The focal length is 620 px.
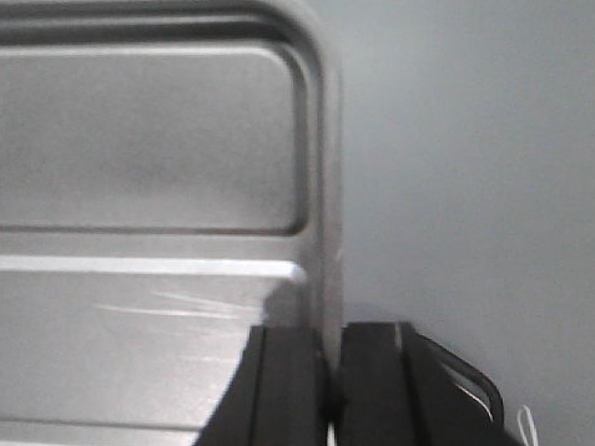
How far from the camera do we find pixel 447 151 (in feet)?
3.26

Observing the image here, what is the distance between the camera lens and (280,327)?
0.13 m

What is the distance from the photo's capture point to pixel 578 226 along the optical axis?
1.00 metres

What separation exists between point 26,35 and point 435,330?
0.98m

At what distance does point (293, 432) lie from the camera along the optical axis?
86 mm

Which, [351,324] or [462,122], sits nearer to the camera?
[351,324]

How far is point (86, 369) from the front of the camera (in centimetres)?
14.1

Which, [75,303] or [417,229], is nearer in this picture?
[75,303]

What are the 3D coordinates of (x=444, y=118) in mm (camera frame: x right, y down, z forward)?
(236, -168, 980)

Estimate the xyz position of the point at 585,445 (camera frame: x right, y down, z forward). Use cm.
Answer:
(46.4, 35.9, 100.0)

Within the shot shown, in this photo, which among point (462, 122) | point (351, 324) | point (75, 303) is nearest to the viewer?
point (351, 324)

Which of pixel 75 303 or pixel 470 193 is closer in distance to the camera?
pixel 75 303

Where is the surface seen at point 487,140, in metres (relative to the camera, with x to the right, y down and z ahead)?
(0.307, -0.135, 0.987)

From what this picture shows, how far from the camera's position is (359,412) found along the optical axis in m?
0.09

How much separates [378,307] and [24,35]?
0.96 metres

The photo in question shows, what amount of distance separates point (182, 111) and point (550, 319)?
3.316 feet

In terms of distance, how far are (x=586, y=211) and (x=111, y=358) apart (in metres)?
0.99

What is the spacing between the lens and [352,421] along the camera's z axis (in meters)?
0.09

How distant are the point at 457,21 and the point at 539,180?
28.7 cm

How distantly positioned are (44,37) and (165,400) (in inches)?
3.30

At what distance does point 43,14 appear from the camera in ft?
0.42

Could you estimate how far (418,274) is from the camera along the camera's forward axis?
3.402 feet

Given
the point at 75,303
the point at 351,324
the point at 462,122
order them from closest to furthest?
the point at 351,324, the point at 75,303, the point at 462,122
